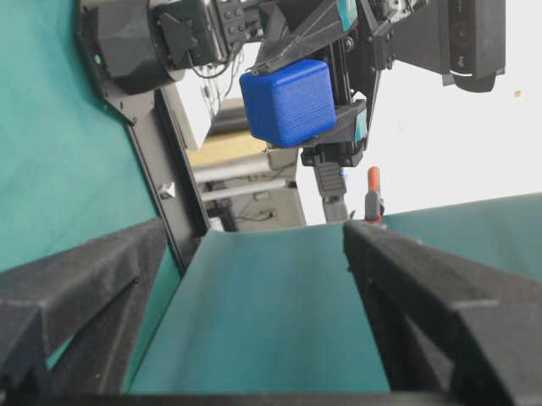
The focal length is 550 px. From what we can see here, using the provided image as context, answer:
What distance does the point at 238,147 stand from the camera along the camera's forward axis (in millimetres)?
1868

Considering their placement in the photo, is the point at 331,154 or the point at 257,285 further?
the point at 257,285

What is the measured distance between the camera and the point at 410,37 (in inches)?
14.99

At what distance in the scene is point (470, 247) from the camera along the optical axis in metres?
0.75

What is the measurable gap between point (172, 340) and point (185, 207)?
0.25 metres

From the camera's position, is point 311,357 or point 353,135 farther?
point 311,357

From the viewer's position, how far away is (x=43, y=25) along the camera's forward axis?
1.936 ft

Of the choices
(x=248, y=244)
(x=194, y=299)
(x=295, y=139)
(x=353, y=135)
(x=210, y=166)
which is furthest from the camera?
(x=210, y=166)

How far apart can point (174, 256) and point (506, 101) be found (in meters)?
2.08

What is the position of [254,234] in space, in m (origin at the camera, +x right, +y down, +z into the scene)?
(-0.023, 0.039, 0.924)

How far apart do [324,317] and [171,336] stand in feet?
0.67

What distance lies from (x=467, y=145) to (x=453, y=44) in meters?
2.35

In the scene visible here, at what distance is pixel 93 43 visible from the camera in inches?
25.67

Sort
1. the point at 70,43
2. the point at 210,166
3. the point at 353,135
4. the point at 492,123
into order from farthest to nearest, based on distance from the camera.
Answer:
the point at 492,123 → the point at 210,166 → the point at 70,43 → the point at 353,135

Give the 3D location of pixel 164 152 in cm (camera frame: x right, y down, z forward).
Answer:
(-15.8, -9.0, 84.5)

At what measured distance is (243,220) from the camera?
218.9 cm

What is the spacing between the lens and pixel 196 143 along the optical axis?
1.05 m

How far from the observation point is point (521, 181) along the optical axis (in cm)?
259.4

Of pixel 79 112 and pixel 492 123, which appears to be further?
pixel 492 123

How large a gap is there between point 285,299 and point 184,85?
472 mm

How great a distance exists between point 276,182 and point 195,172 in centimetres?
31.2

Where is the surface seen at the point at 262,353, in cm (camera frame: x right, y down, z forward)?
(-0.6, 17.3, 67.5)

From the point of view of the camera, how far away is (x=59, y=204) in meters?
0.58
